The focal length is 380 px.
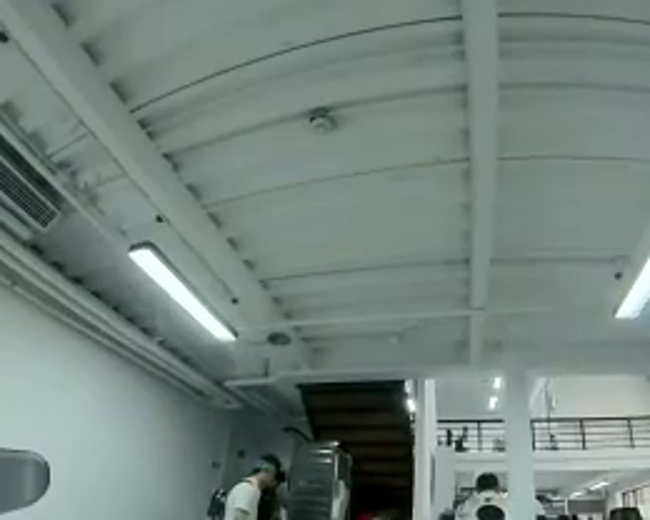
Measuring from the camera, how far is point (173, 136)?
204.2cm

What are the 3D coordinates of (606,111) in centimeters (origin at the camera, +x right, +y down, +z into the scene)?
(126.1, -78.4, 156.8)

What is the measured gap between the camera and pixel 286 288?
10.002ft

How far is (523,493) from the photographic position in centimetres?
239.5

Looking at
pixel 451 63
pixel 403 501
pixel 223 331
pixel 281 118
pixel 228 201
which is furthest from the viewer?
pixel 403 501

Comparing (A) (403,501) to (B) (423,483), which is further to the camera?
(A) (403,501)

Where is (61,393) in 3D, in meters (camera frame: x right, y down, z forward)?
(-2.262, 0.969, 2.748)

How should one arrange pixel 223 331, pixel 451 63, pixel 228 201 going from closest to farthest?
pixel 451 63, pixel 228 201, pixel 223 331

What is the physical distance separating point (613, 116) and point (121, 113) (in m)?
2.328

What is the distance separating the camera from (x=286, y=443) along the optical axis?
185.69 inches

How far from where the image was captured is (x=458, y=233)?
7.768 feet

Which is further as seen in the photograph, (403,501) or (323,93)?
(403,501)

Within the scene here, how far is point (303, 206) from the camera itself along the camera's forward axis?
2.356m

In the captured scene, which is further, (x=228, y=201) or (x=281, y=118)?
(x=228, y=201)

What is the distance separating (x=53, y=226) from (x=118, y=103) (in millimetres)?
1318

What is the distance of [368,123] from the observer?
1900 mm

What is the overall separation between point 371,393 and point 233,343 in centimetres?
160.2

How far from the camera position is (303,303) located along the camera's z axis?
3.193 meters

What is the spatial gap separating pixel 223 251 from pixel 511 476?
285.6 centimetres

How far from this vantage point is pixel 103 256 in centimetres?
286.2

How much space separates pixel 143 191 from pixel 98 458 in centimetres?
244.0

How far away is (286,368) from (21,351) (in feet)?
8.108

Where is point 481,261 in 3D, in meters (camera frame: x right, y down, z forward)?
(0.948, -0.026, 2.264)
